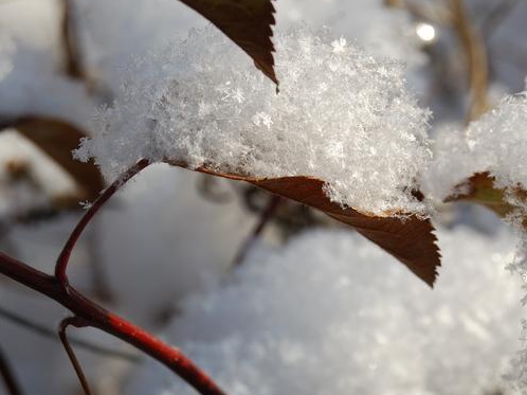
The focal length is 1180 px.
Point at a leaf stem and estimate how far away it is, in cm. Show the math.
Pixel: (87, 220)
Edges: (55, 277), (142, 159)
Size in the image = sqrt((142 - 55)^2 + (277 - 159)^2) = 147 px
Physical size ≈ 1.7 cm
Distance from the camera = focal length * physical size / size in the image = 1180 * 1.7 / 147 = 13.6 cm
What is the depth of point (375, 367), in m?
0.175
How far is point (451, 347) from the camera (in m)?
0.182
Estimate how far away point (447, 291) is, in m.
0.190
